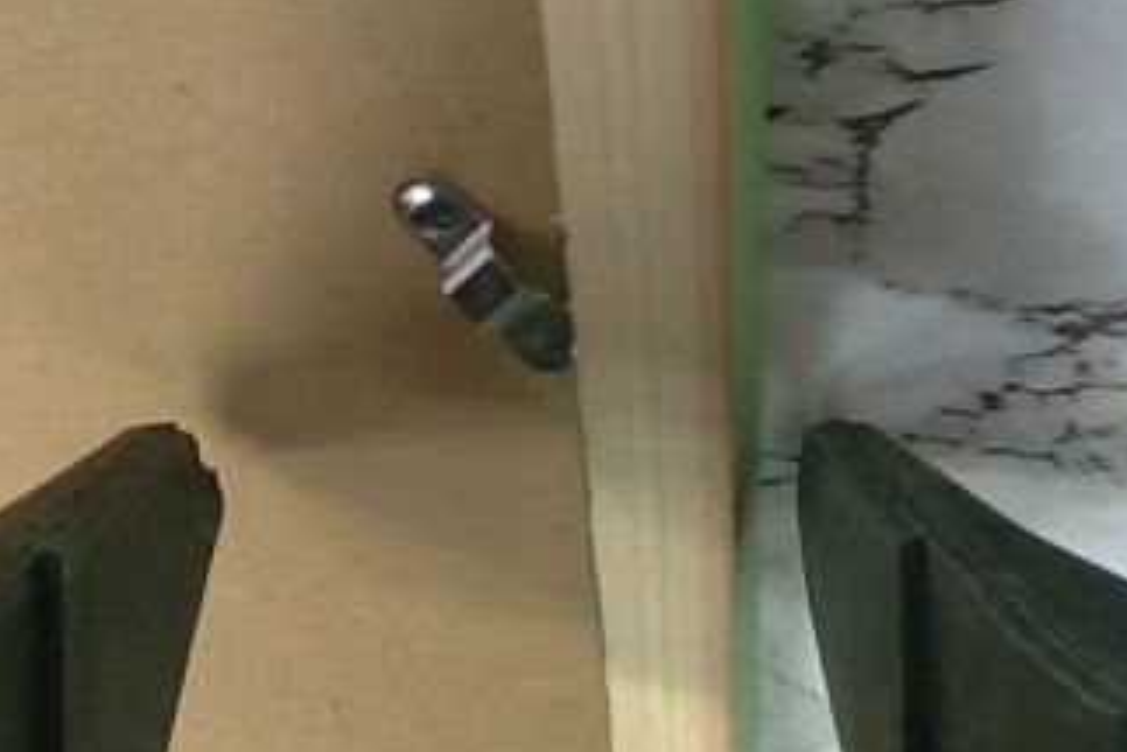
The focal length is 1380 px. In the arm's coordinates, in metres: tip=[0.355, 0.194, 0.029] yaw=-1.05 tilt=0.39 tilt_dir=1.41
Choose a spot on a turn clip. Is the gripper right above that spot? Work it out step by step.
Turn clip: at (488, 278)
Going straight down, the gripper lands at: (506, 447)
Offset right in the image ≈ 0.001 m
Offset up in the image ≈ 0.028 m
Image right, in the arm's axes = (cos(yaw), sin(yaw)) = (cos(-1.05), sin(-1.05)) = (0.498, -0.867)
Image up, in the arm's axes = (-sin(yaw), cos(yaw)) = (0.867, 0.498)
Move = offset right · image right + offset up · image up = 0.001 · (0.498, -0.867) + 0.028 · (0.867, 0.498) = (0.025, 0.013) m
Target = tip + move = (0.355, 0.194) + (0.025, 0.013) = (0.380, 0.207) m
Distance to move = √(0.025² + 0.013²) = 0.028 m
Lined up (within 0.02 m)? 0.028 ≥ 0.02, so no
